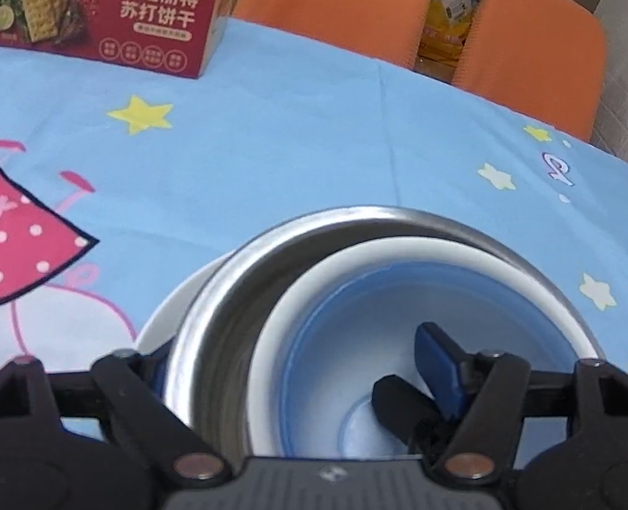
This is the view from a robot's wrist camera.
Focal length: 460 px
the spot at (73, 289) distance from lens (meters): 0.196
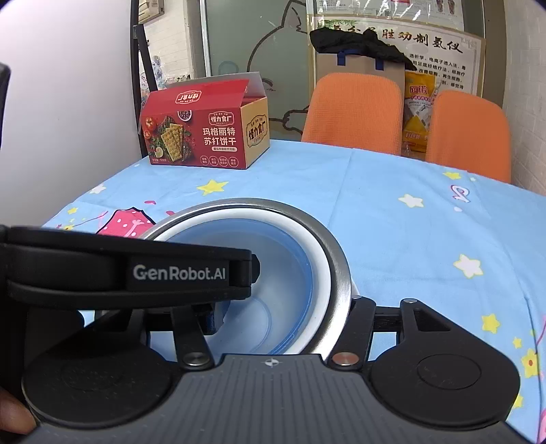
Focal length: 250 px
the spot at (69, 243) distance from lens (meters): 0.047
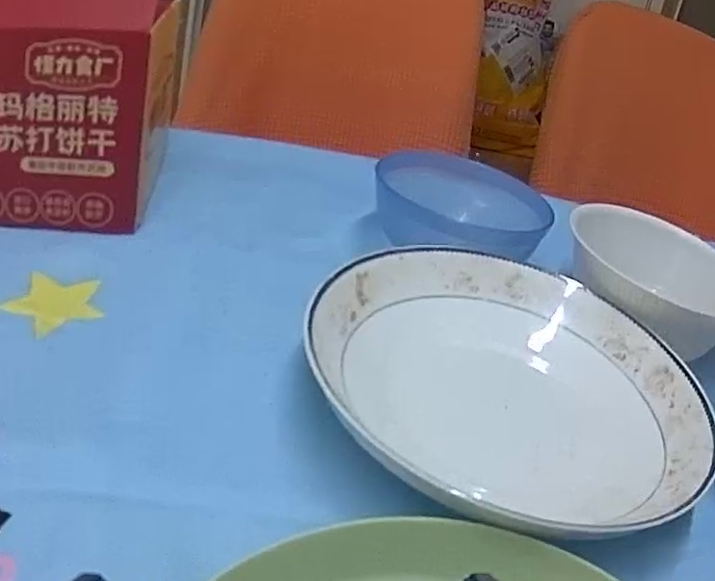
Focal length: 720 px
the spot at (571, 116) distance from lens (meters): 0.936
